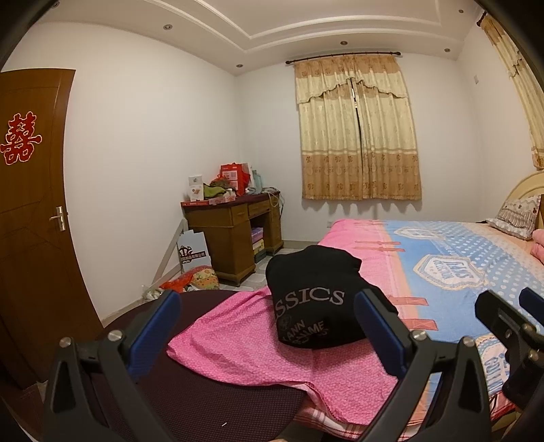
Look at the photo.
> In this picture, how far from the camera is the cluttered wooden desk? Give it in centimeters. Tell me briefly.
174 cm.
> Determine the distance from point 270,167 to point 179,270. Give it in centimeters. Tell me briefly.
About 163 cm, straight-line.
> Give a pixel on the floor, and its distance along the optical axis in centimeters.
259,278, 192 cm
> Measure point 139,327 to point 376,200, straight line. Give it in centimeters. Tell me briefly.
About 243 cm.
